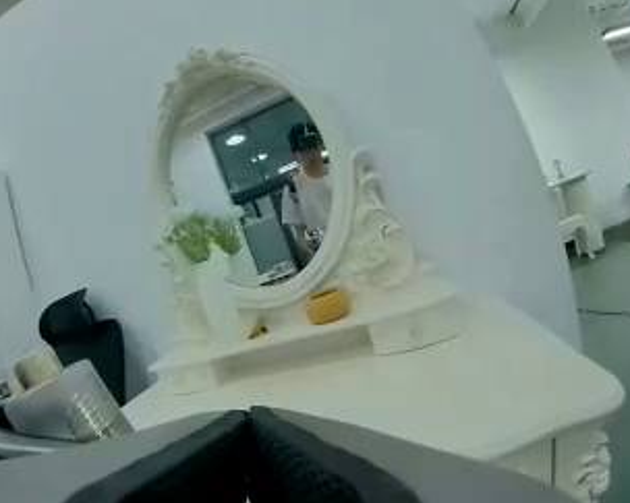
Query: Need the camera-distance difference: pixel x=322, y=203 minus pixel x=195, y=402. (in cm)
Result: 12.9 cm more distance.
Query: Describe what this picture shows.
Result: A white dressing table with an ornate mirror stands against a pale wall, with a green plant in a white vase and a small orange-yellow object on it, and a person in a cap is reflected in the mirror.
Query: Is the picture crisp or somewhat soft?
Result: The picture is somewhat soft, with fine details blurred.
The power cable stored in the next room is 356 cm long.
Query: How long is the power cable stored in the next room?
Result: The power cable is 356 cm long.
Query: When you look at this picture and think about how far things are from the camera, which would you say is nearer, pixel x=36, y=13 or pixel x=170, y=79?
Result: Pixel x=170, y=79.
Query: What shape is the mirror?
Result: Oval
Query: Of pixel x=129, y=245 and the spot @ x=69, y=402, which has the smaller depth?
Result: Going with the spot @ x=69, y=402.
